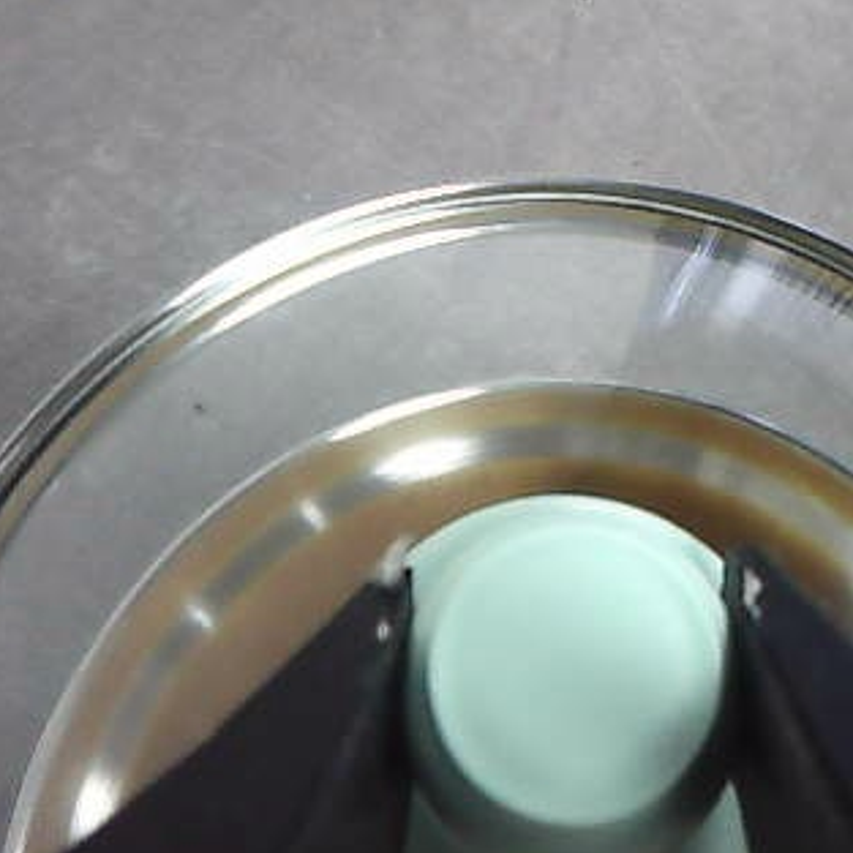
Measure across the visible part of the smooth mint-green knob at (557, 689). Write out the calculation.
True size ~ 2.6 cm
Edge pixels: (410, 689), (723, 689)
Size in the image = 723 - 410 = 313 px
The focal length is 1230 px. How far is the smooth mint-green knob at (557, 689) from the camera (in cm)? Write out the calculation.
Distance from the camera = focal length * true size / size in the image = 1230 * 2.6 / 313 = 10.2 cm
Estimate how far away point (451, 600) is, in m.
0.11
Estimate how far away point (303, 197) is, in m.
0.42
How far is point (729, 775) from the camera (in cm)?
10.7
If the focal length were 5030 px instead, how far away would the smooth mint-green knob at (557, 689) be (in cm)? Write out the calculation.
Distance from the camera = focal length * true size / size in the image = 5030 * 2.6 / 313 = 41.8 cm
